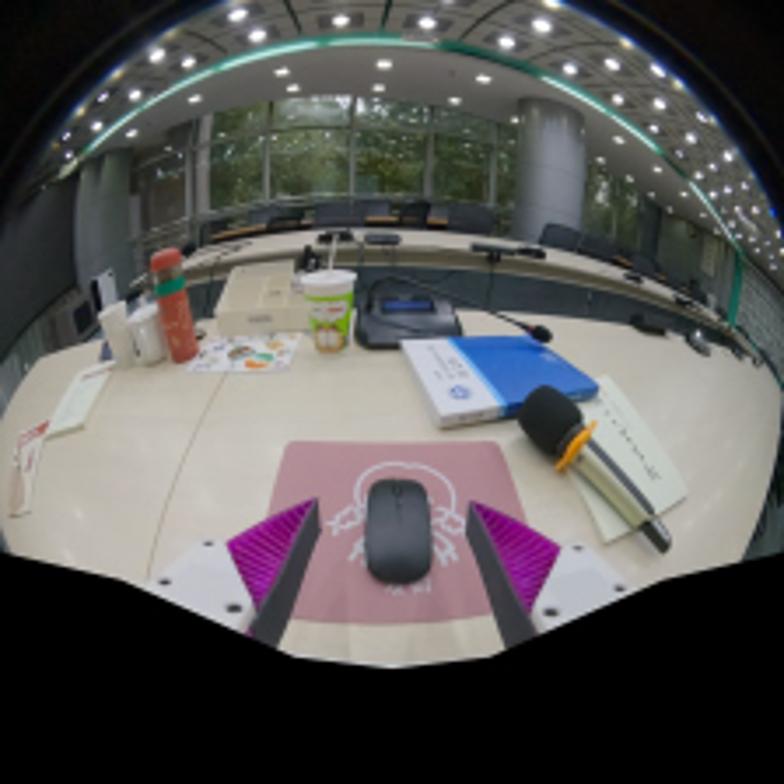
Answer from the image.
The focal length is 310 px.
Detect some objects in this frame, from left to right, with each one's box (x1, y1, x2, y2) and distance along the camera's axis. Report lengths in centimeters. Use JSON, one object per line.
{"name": "white paper cup", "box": [130, 304, 168, 364], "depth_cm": 43.3}
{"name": "red bottle", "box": [150, 248, 200, 364], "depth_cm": 39.6}
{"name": "colorful sticker sheet", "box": [189, 332, 301, 374], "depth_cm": 52.1}
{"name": "beige box", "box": [214, 262, 312, 336], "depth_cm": 59.3}
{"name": "pink mouse pad", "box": [270, 441, 525, 623], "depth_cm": 31.9}
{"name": "green and white cup", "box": [301, 270, 357, 354], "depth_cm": 45.0}
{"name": "black computer mouse", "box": [364, 480, 430, 584], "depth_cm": 23.3}
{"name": "blue and white book", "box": [399, 336, 598, 427], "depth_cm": 43.2}
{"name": "black conference microphone", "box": [518, 385, 672, 553], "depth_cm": 32.1}
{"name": "white paper sheet", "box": [570, 378, 686, 542], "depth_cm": 36.8}

